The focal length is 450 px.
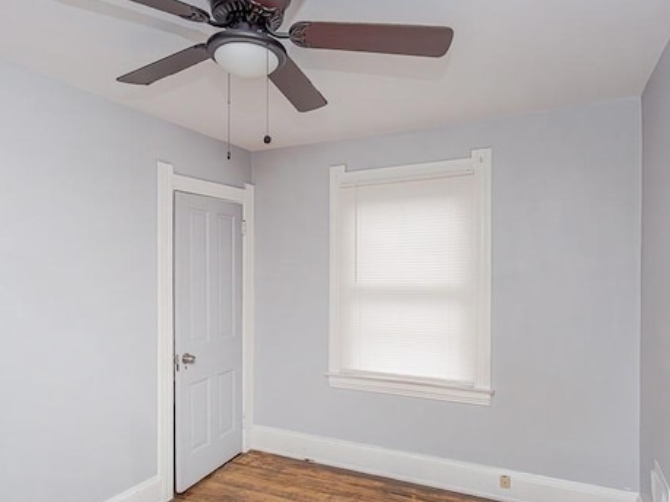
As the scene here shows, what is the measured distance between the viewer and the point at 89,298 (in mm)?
2509

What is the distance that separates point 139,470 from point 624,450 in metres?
2.95

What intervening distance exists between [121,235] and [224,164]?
1081 millimetres

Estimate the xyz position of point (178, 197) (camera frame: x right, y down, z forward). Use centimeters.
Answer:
(-107, -36, 309)

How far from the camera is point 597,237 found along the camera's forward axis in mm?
2689

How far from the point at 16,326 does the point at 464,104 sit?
106 inches

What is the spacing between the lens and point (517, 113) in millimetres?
2880

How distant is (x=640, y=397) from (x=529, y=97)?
186 centimetres

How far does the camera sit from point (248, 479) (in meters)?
3.19

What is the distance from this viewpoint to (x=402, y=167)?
10.7ft

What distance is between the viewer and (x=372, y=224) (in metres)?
3.35

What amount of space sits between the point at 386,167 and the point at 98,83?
6.18 feet

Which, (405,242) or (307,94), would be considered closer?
(307,94)

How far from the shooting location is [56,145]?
237cm

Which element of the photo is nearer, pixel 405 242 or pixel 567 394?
pixel 567 394

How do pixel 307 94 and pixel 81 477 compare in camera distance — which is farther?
pixel 81 477

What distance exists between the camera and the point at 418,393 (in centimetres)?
314

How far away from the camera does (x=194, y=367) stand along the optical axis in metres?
3.18

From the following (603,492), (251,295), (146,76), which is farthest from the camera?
(251,295)

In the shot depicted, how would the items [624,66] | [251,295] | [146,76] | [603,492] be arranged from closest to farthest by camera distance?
[146,76], [624,66], [603,492], [251,295]

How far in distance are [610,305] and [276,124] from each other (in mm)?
2421

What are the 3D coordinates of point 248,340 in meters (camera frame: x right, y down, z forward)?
(-0.72, 0.75, 3.71)

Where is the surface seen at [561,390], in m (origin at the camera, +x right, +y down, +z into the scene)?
(1.41, 0.87, 2.74)
